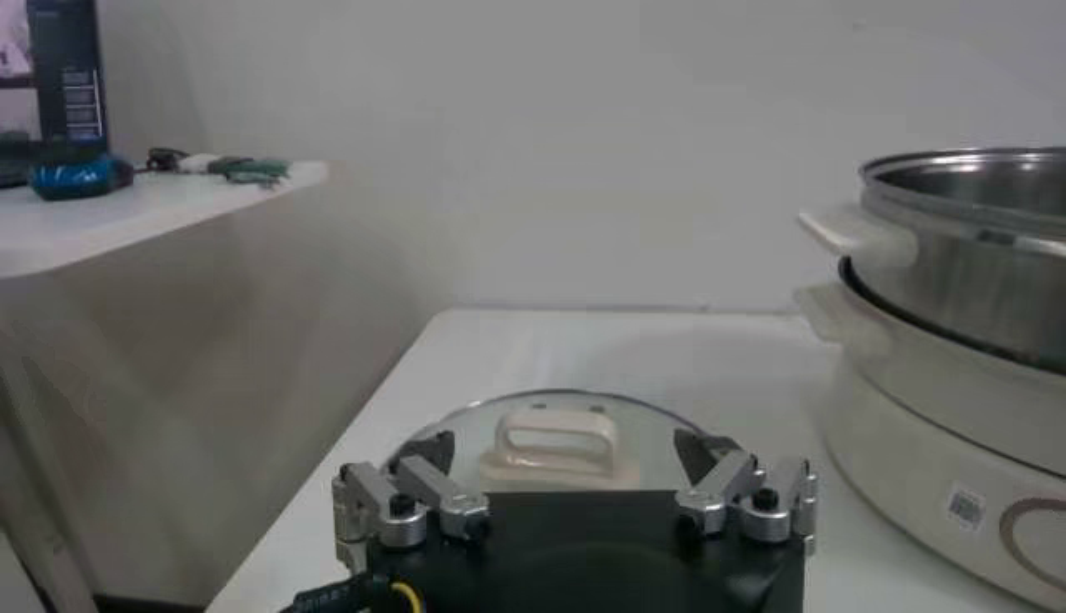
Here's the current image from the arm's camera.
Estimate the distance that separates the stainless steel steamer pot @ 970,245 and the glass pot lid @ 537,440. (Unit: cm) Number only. 27.7
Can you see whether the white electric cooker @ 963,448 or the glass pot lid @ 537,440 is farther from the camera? glass pot lid
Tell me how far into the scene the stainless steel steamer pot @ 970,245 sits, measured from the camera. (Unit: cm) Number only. 27.4
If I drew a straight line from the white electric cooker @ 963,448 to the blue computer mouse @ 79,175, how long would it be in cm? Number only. 64.8
